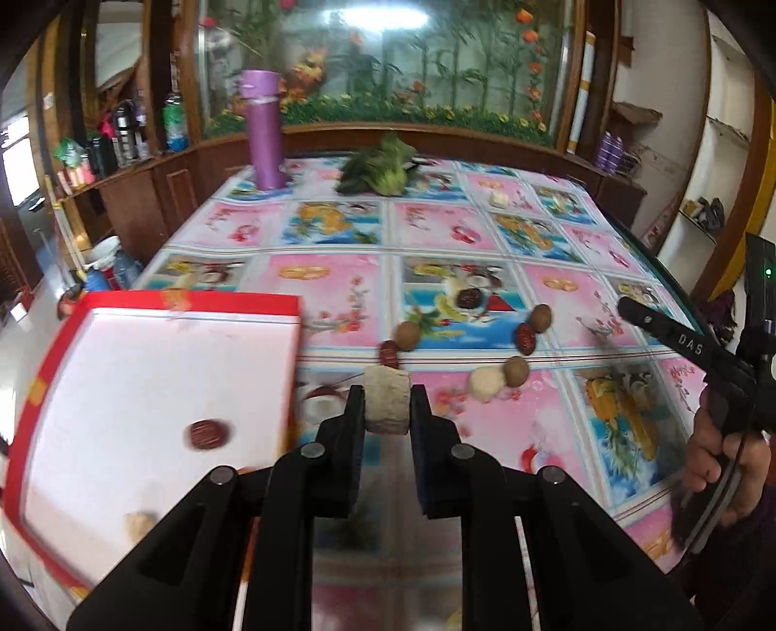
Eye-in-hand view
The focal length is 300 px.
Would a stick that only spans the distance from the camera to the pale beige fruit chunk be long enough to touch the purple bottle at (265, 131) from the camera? No.
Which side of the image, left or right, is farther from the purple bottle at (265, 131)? Right.
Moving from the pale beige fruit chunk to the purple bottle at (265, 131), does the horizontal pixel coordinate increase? No.
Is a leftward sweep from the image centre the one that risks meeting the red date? Yes.
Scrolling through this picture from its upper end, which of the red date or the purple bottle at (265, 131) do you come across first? The purple bottle.
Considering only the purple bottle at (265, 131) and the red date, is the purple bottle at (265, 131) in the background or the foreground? The background.
